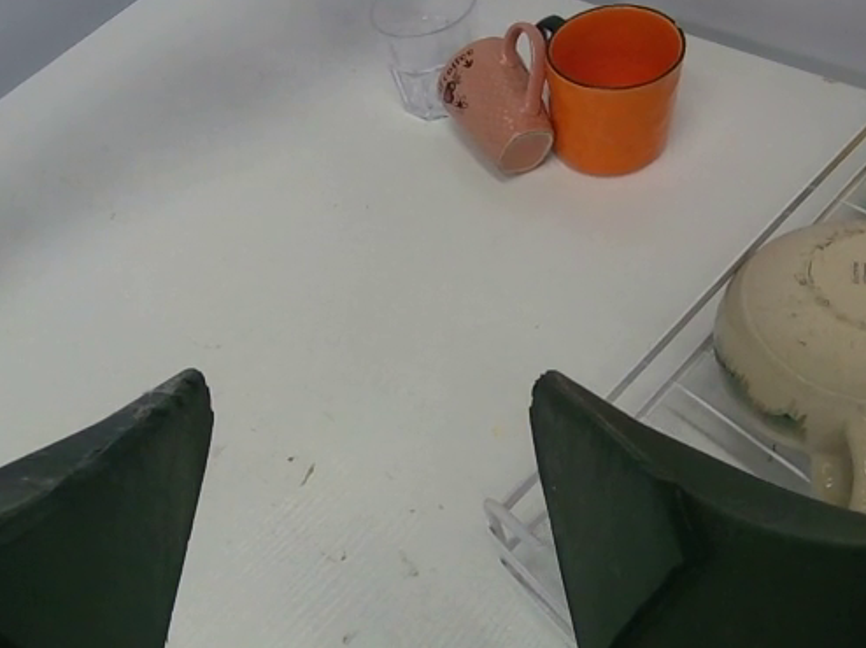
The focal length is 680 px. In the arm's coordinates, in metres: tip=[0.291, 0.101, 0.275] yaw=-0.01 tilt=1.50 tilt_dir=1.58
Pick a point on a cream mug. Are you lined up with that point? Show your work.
Cream mug: pixel (824, 330)
Going straight down, the gripper lands at: (487, 614)
Gap right in the image ~ 0.151 m
Gap up in the image ~ 0.074 m
Image right, in the arm's axes = (cos(yaw), sin(yaw)) = (cos(-0.01), sin(-0.01)) = (1.000, -0.010)
Image up, in the arm's axes = (-sin(yaw), cos(yaw)) = (0.010, 1.000)
Move = gap right * image right + gap up * image up = 0.151 * (1.000, -0.010) + 0.074 * (0.010, 1.000) = (0.152, 0.072) m
Goal = tip + move = (0.291, 0.101) + (0.152, 0.072) = (0.443, 0.173) m
Distance to move = sqrt(0.152**2 + 0.072**2) = 0.168 m
Lined up (within 0.02 m)? 0.168 >= 0.02, so no
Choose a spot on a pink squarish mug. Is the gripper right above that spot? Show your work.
Pink squarish mug: pixel (489, 93)
Going straight down, the gripper lands at: (487, 614)
Gap right in the image ~ 0.037 m
Gap up in the image ~ 0.334 m
Image right, in the arm's axes = (cos(yaw), sin(yaw)) = (cos(-0.01), sin(-0.01)) = (1.000, -0.010)
Image up, in the arm's axes = (-sin(yaw), cos(yaw)) = (0.010, 1.000)
Move = gap right * image right + gap up * image up = 0.037 * (1.000, -0.010) + 0.334 * (0.010, 1.000) = (0.040, 0.334) m
Goal = tip + move = (0.291, 0.101) + (0.040, 0.334) = (0.331, 0.435) m
Distance to move = sqrt(0.040**2 + 0.334**2) = 0.336 m
Lined up (within 0.02 m)? 0.336 >= 0.02, so no
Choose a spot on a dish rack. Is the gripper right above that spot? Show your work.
Dish rack: pixel (677, 391)
Going straight down, the gripper lands at: (487, 614)
Gap right in the image ~ 0.121 m
Gap up in the image ~ 0.116 m
Image right, in the arm's axes = (cos(yaw), sin(yaw)) = (cos(-0.01), sin(-0.01)) = (1.000, -0.010)
Image up, in the arm's axes = (-sin(yaw), cos(yaw)) = (0.010, 1.000)
Move = gap right * image right + gap up * image up = 0.121 * (1.000, -0.010) + 0.116 * (0.010, 1.000) = (0.122, 0.115) m
Goal = tip + move = (0.291, 0.101) + (0.122, 0.115) = (0.413, 0.216) m
Distance to move = sqrt(0.122**2 + 0.115**2) = 0.168 m
Lined up (within 0.02 m)? 0.168 >= 0.02, so no
